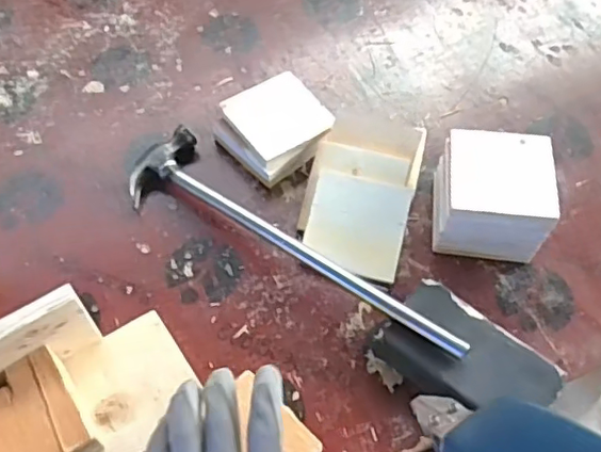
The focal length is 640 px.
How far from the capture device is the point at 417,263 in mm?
590

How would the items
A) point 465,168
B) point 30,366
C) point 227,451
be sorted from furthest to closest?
point 465,168 > point 30,366 > point 227,451

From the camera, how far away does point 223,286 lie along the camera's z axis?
0.579m

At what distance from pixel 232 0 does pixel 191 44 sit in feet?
0.277

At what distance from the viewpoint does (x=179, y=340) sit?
548mm

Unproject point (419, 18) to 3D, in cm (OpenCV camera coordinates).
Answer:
(14.2, -24.7, 76.0)

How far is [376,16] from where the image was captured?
0.760m

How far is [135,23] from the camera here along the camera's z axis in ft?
2.481

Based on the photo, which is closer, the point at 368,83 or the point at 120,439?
the point at 120,439

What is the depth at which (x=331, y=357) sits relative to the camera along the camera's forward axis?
544mm

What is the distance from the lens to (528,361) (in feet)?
1.654

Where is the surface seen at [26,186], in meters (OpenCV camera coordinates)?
(-0.275, -0.040, 0.641)

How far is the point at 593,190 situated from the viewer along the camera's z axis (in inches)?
24.76

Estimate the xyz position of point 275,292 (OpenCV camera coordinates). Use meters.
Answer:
(-0.023, 0.060, 0.577)

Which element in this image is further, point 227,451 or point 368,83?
point 368,83

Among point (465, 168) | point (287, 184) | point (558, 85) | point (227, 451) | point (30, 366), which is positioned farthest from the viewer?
point (558, 85)

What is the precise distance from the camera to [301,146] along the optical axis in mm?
629

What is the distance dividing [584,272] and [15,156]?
1.878 ft

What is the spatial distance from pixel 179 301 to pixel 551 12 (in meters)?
0.556

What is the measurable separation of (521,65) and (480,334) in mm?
352

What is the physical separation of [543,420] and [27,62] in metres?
0.659

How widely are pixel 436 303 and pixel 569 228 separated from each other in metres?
0.172

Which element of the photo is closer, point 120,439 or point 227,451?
point 227,451
